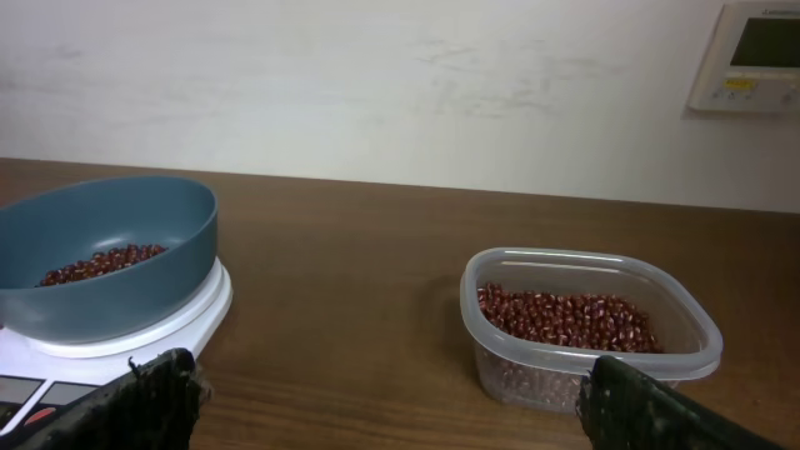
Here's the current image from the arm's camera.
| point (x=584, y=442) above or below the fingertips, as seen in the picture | below |
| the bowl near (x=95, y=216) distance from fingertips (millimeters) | 382 |
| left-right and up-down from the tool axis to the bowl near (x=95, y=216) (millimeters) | left 273, down 73 |
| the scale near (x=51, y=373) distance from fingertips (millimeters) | 304 |
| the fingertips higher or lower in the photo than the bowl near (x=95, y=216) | lower |
